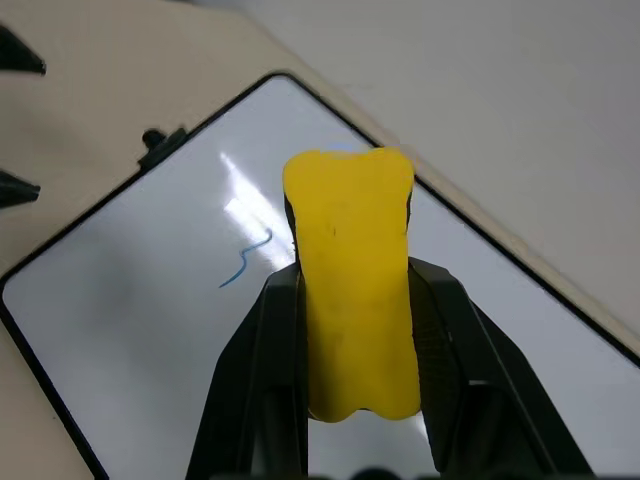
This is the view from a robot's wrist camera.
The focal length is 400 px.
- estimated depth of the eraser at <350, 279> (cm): 9
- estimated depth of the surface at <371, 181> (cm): 10
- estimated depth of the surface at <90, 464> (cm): 17
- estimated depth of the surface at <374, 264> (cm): 9
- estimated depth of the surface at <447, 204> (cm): 20
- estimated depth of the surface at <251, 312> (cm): 8
